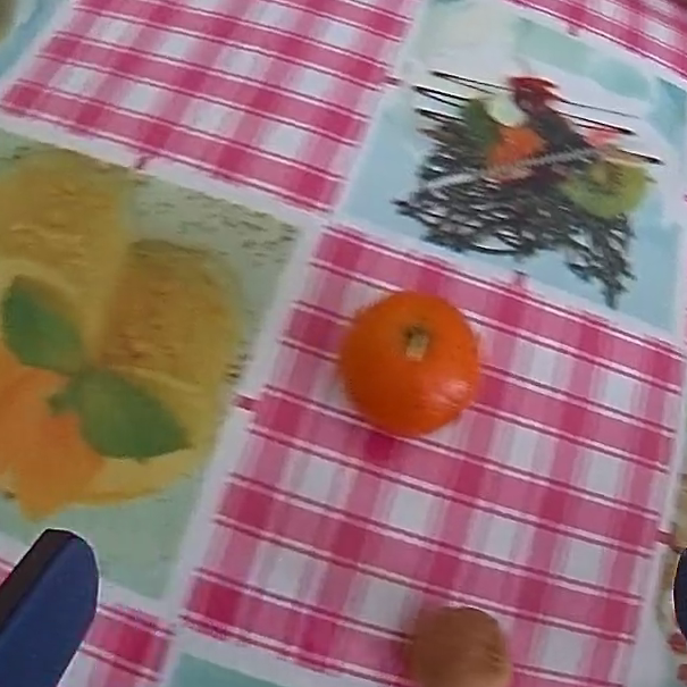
Input: What's the minimum gripper opening that fits around the mandarin, in centimetres? A rough figure will do. Spell it out.
Output: four centimetres
Input: How far is the small brown fruit from where the picture was taken, in centimetres? A rough figure will do. Spell it out.
Output: fifteen centimetres
